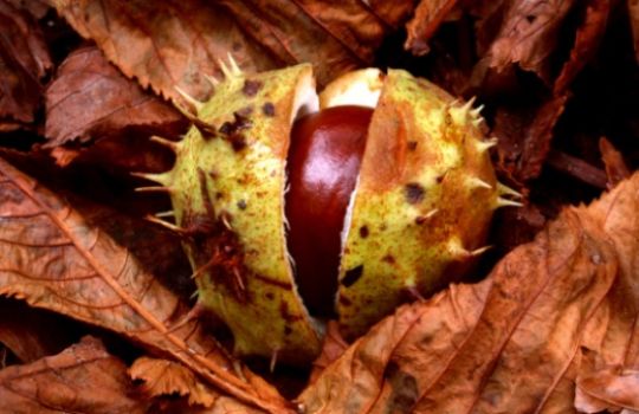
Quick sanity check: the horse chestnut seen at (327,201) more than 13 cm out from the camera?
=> Yes.
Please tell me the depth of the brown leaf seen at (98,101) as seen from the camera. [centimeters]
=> About 24.5 cm.
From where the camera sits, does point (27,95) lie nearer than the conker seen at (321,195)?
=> No.
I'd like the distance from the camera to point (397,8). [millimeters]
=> Estimated at 244 mm.
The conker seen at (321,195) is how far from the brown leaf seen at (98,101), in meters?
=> Roughly 0.055 m in a straight line.
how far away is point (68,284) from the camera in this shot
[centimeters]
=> The depth is 22.8 cm.
